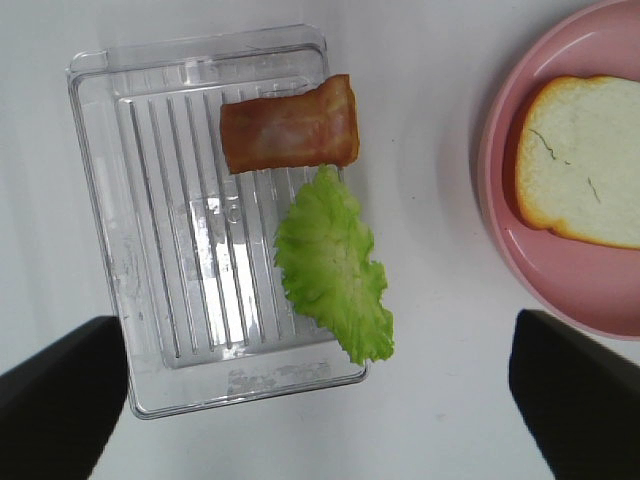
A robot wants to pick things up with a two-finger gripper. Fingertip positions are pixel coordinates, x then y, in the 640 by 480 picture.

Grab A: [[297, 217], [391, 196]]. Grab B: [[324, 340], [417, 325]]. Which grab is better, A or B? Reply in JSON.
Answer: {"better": "A", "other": "off_balance"}

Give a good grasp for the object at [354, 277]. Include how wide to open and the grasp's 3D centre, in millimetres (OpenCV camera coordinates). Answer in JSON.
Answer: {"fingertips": [[285, 190], [399, 171]], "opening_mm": 62, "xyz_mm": [13, -20, 265]}

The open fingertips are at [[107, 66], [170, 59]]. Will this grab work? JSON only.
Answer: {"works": false, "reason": "too_narrow"}

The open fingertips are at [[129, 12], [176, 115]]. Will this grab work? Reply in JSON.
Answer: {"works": true}

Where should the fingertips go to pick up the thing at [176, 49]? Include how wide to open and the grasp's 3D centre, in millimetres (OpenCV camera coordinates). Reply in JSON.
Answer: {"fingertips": [[135, 32], [159, 98]], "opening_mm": 39, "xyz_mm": [-98, -87, 285]}

